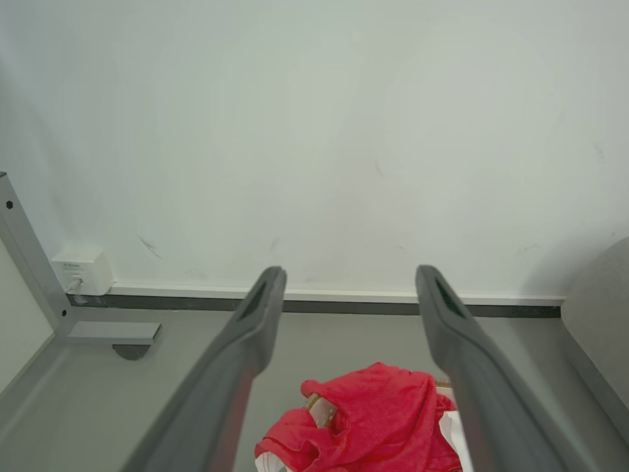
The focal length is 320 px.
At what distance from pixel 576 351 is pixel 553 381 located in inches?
3.43

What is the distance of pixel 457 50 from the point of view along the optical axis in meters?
0.507

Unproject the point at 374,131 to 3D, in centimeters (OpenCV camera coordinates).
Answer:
(11.0, -19.0, 57.8)

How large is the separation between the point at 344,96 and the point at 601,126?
0.484 meters

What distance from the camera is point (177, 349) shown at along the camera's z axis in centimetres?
70.1

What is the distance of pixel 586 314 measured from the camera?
560mm

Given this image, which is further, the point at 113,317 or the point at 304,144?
the point at 113,317

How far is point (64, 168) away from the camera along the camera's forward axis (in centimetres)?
64.2

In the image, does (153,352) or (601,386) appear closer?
(601,386)

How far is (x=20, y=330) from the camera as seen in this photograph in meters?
0.556

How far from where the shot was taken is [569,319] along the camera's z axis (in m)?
0.602

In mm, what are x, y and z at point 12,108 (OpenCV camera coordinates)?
(-529, -224, 589)

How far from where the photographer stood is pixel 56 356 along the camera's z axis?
670mm

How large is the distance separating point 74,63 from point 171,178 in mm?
228

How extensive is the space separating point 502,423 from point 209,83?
0.615 metres

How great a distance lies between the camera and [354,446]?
1.338 feet

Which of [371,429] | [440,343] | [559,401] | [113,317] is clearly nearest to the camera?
[440,343]

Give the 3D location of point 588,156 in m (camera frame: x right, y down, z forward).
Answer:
(0.536, -0.158, 0.574)

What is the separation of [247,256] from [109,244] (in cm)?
29.9

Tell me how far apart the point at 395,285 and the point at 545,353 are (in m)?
0.385

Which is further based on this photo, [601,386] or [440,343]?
[601,386]

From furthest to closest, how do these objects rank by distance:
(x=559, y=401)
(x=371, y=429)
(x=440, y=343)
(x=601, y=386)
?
1. (x=559, y=401)
2. (x=601, y=386)
3. (x=371, y=429)
4. (x=440, y=343)

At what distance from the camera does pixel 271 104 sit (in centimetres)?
56.6
